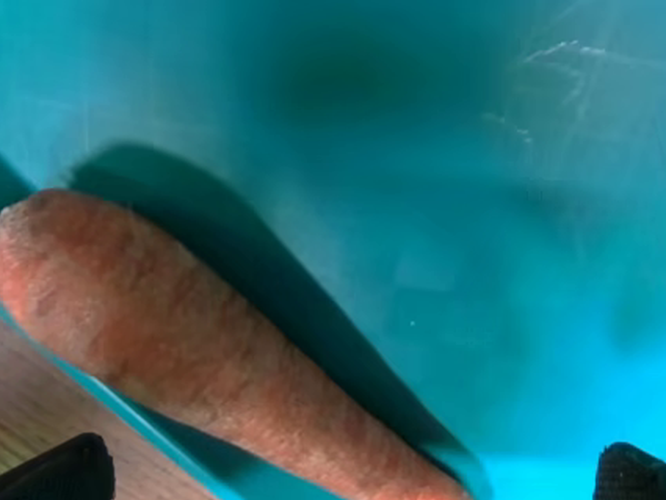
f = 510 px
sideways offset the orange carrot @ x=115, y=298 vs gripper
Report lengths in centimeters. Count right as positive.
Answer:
-4
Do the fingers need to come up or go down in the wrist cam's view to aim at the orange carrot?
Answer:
up
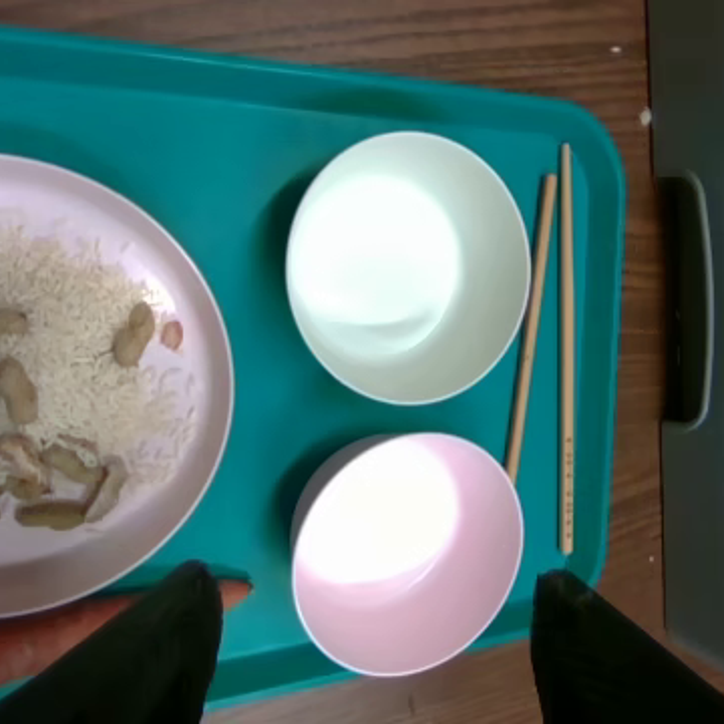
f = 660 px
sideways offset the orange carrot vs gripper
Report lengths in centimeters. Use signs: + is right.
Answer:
-15
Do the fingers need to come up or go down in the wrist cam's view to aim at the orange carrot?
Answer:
down
